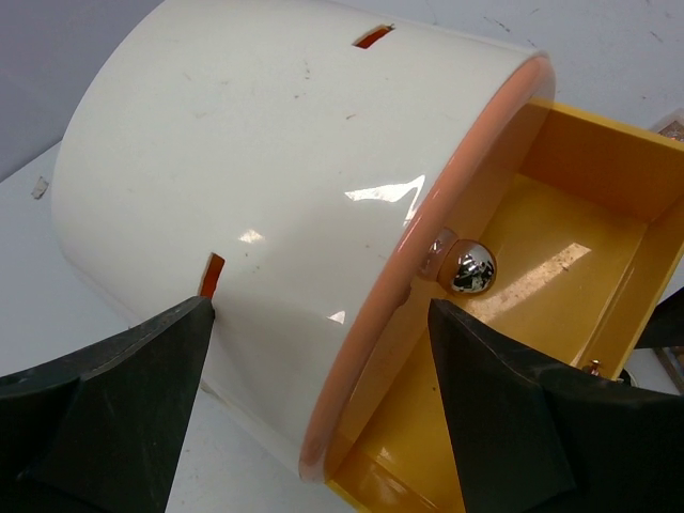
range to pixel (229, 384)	16.0 centimetres
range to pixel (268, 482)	35.8 centimetres
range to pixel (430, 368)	25.6 centimetres
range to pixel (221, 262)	14.8 centimetres
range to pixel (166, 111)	16.6 centimetres
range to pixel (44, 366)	8.7 centimetres
